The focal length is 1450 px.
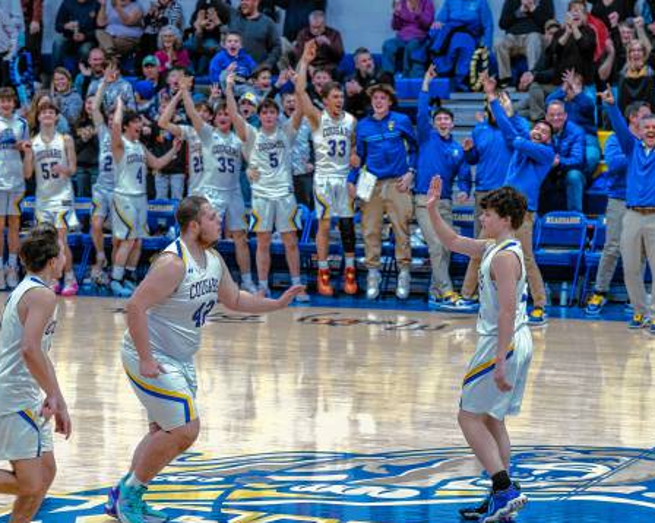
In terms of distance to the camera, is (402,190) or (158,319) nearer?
(158,319)

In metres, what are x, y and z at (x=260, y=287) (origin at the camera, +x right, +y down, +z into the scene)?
(-0.74, 0.28, 16.14)

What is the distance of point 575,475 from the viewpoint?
8.42 metres

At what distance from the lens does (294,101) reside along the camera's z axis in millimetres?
16591

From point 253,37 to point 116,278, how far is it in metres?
4.38

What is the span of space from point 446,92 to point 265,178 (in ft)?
12.8

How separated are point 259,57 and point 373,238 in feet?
14.2

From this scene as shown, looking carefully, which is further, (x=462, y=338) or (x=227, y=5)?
(x=227, y=5)

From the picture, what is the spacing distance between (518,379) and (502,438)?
0.33 meters

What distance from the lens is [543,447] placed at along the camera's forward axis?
9.15 metres

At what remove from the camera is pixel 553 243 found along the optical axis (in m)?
15.9

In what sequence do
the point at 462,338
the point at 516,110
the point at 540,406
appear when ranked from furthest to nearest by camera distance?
the point at 516,110, the point at 462,338, the point at 540,406

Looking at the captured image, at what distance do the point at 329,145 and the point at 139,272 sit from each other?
10.7ft

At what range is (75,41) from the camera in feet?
67.7

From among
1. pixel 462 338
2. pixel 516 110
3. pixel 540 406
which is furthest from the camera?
pixel 516 110

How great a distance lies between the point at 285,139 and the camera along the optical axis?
15912 mm

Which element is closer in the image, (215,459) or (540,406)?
(215,459)

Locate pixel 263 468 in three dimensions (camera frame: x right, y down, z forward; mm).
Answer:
(-375, 1220, 8529)

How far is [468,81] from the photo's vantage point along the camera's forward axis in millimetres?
19088

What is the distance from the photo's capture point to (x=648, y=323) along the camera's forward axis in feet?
45.7

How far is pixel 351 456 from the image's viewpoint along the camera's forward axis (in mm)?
8923

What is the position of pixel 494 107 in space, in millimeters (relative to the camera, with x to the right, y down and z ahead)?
(1681, -1549, 14701)

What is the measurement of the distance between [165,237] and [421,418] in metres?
7.64
